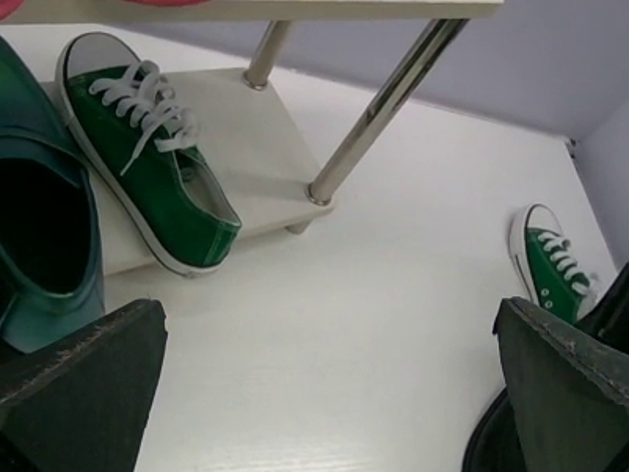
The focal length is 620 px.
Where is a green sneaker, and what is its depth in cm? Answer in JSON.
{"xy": [127, 123], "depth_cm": 51.7}
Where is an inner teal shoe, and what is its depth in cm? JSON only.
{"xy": [24, 177], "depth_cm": 42.3}
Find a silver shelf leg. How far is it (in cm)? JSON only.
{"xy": [258, 76], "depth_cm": 68.1}
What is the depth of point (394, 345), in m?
0.68
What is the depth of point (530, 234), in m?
0.84
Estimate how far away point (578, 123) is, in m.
1.05
